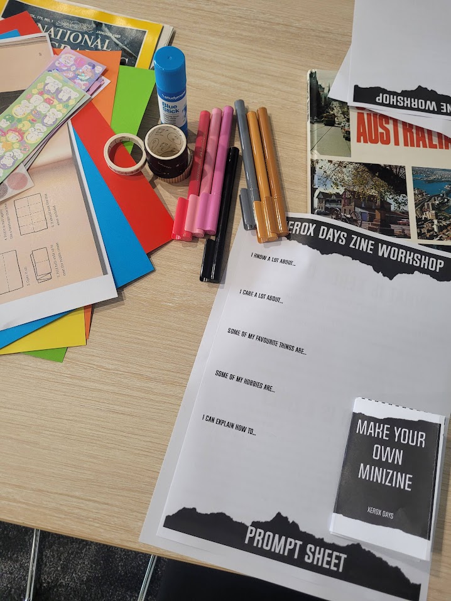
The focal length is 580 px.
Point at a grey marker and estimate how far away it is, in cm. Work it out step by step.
Position in the image: (249, 170)
Endpoints: (241, 100), (251, 229)
Apparent size = √((251 - 241)² + (229 - 100)²) = 129 px
Physical size ≈ 12.4 cm
Depth = focal length · physical size / apparent size = 580 · 12.4 / 129 = 55.8 cm
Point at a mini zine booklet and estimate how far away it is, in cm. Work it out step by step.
Position in the image: (389, 478)
Endpoints: (385, 547), (394, 406)
Apparent size = √((394 - 385)² + (547 - 406)²) = 141 px
Physical size ≈ 11.6 cm
Depth = focal length · physical size / apparent size = 580 · 11.6 / 141 = 47.7 cm
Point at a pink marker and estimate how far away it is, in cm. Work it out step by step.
Position in the image: (206, 180)
Endpoints: (193, 235), (218, 108)
Apparent size = √((218 - 193)² + (235 - 108)²) = 129 px
Physical size ≈ 12.2 cm
Depth = focal length · physical size / apparent size = 580 · 12.2 / 129 = 54.9 cm
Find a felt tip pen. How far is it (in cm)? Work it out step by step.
Position in the image: (221, 235)
Endpoints: (208, 281), (235, 147)
Apparent size = √((235 - 208)² + (281 - 147)²) = 137 px
Physical size ≈ 12.7 cm
Depth = focal length · physical size / apparent size = 580 · 12.7 / 137 = 53.8 cm
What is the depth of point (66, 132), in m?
0.577
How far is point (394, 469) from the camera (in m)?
0.478
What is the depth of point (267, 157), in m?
0.566
